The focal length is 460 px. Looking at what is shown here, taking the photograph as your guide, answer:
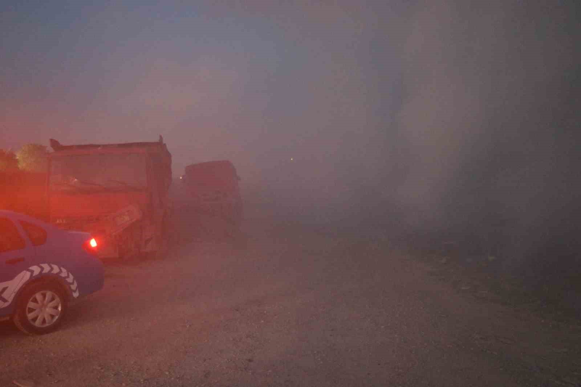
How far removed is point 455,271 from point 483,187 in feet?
31.2

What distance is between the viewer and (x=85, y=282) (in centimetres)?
662

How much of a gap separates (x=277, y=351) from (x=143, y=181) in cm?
707

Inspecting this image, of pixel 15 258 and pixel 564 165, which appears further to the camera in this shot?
pixel 564 165

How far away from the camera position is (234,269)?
1047 cm

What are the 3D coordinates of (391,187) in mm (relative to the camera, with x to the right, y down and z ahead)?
(7153, -449, 32406)

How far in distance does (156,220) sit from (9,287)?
5.80 meters

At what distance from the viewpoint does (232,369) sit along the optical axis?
487 centimetres

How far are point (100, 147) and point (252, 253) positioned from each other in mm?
4803

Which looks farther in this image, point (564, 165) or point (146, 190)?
point (564, 165)

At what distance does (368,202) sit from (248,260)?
1811 centimetres

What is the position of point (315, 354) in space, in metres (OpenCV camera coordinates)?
(0.29, 1.86, 5.31)

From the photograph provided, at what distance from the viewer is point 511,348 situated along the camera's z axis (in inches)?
222

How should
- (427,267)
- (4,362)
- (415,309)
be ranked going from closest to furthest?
1. (4,362)
2. (415,309)
3. (427,267)

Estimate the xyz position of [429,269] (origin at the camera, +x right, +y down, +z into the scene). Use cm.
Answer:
(322, 178, 1064)

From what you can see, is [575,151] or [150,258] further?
[575,151]

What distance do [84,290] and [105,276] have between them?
10.9 ft

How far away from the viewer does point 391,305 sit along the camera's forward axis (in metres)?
7.42

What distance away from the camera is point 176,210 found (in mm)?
20203

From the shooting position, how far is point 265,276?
9727mm

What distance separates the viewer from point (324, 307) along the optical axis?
7270 millimetres

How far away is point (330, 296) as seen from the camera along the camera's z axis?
8023mm

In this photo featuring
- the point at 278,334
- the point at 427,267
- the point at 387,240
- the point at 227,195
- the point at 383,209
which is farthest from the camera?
the point at 383,209
